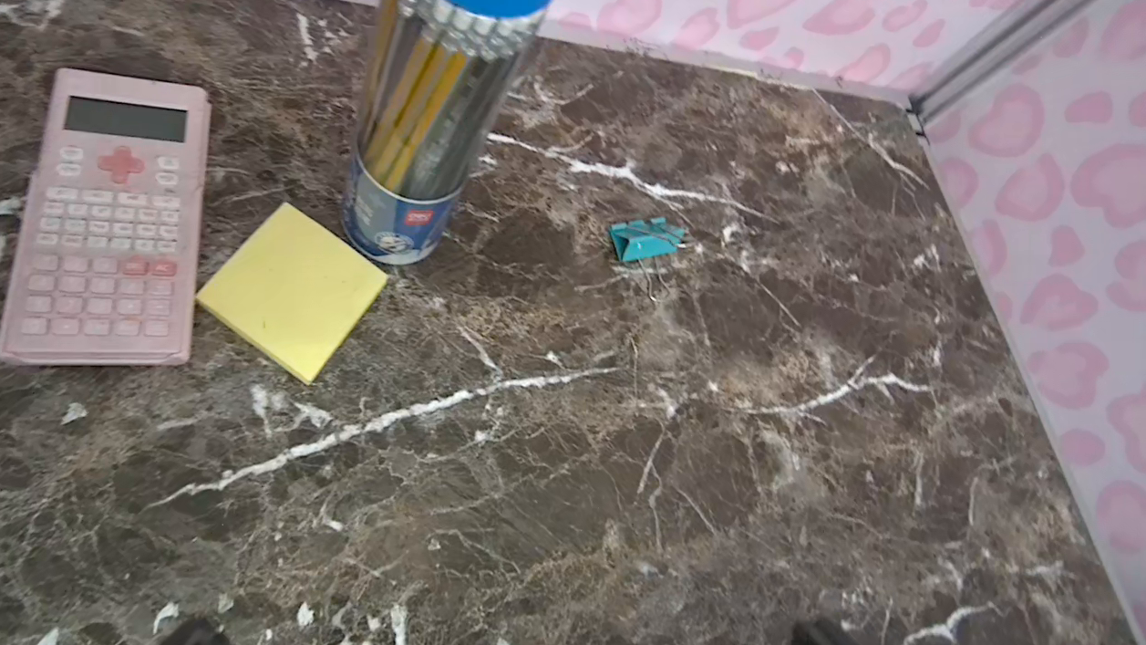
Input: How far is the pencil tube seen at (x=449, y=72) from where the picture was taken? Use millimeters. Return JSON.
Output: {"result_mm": 254}
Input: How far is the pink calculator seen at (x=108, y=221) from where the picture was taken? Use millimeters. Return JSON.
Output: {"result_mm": 324}
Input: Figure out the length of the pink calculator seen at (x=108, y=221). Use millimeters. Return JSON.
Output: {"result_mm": 161}
